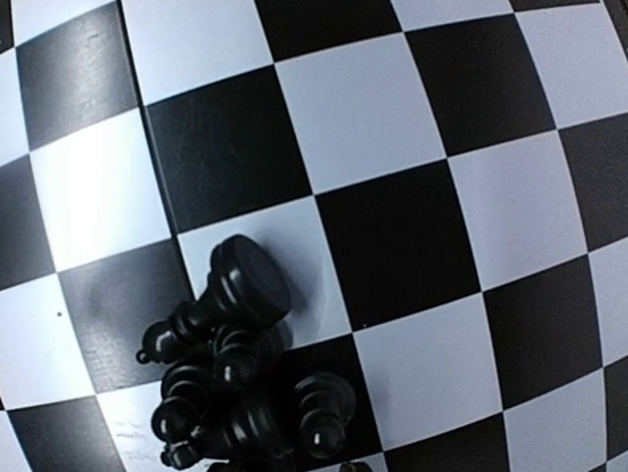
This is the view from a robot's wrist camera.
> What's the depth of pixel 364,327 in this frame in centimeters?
9.9
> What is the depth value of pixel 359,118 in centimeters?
9.8
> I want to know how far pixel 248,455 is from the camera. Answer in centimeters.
8.7
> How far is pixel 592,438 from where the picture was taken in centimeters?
10.1
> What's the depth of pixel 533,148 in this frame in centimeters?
9.9
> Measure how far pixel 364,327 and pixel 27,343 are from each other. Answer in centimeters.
8.5
